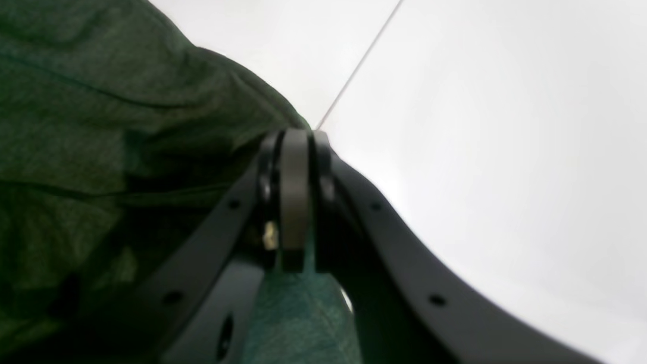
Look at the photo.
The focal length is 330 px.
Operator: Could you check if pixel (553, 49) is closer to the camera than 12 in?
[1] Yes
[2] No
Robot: 1
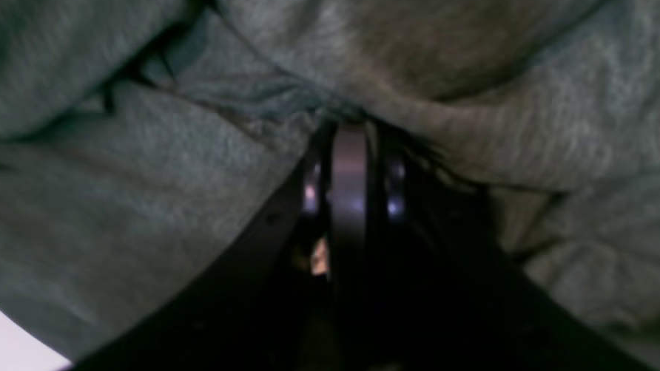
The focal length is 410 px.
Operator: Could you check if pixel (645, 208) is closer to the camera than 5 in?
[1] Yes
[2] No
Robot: 1
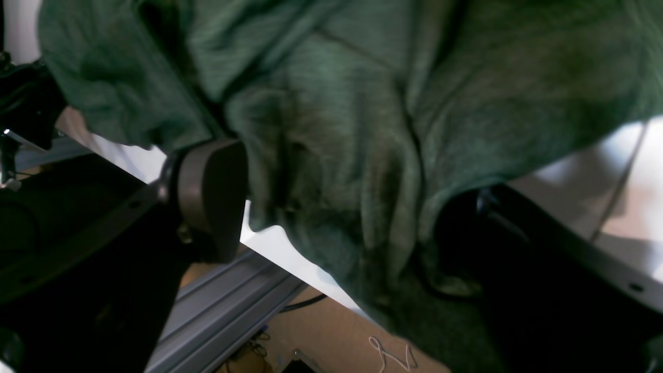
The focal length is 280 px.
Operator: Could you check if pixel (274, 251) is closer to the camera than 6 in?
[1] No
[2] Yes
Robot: 1
